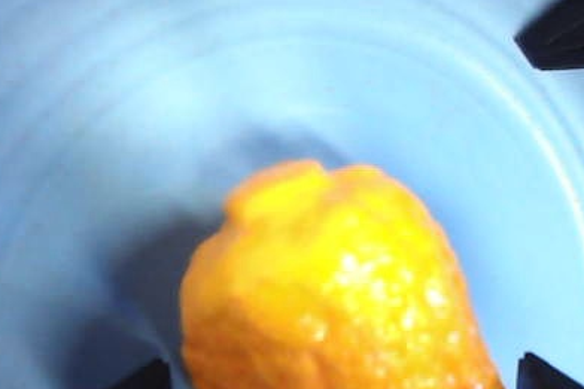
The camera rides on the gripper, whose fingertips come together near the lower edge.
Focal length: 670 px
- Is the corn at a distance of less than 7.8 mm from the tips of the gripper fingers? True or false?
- false
